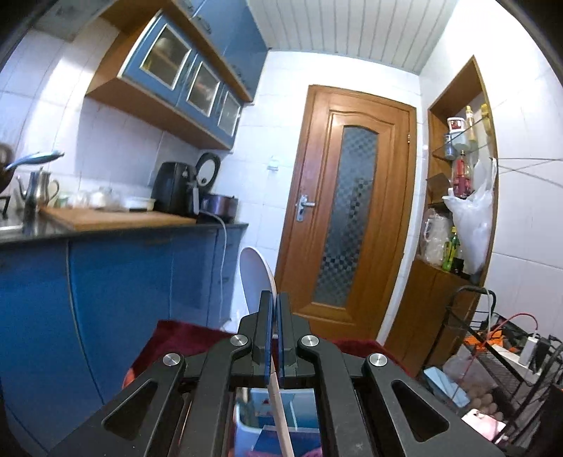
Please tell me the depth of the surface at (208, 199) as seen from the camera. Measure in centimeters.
around 132.0 centimeters

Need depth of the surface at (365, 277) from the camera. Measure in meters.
around 1.411 meters

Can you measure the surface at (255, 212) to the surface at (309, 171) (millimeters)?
around 475 millimeters

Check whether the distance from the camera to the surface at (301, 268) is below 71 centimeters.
no

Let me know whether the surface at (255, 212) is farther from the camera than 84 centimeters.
yes

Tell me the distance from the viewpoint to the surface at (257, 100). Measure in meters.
around 1.457 meters

